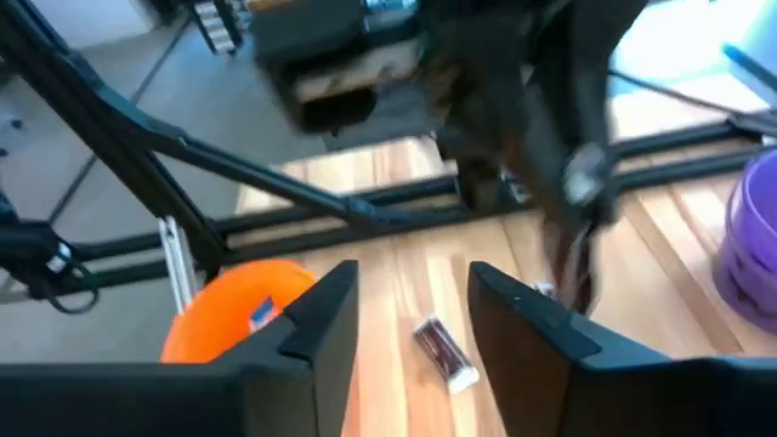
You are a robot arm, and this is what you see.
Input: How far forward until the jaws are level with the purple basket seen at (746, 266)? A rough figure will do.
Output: It's 0.20 m.
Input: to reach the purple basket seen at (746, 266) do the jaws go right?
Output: Yes
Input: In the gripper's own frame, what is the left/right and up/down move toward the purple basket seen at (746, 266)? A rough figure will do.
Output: You'd move 0.29 m right and 0.10 m down.
